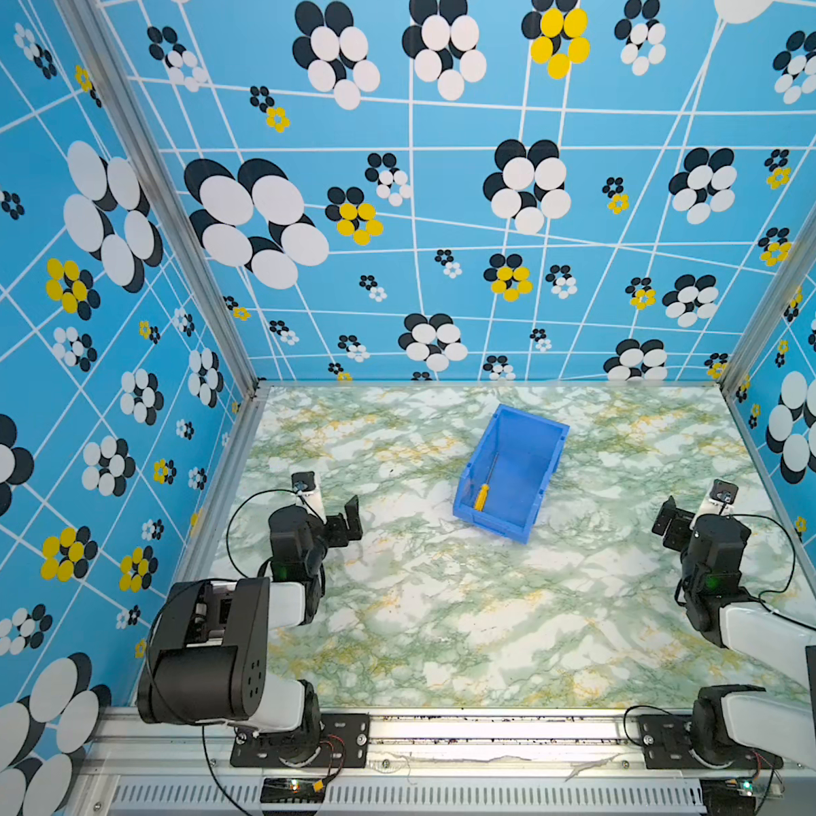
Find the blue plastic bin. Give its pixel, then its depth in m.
(517, 455), 1.084 m
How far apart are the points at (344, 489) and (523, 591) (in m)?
0.416
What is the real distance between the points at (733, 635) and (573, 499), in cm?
42.9
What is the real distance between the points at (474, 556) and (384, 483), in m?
0.247
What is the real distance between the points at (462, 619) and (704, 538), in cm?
41.9
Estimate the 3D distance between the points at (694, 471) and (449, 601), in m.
0.586
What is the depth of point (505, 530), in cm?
91.9
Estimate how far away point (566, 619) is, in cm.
87.2
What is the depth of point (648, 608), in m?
0.879
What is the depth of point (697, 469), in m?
1.064
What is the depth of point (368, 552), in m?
0.951
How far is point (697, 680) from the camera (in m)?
0.802
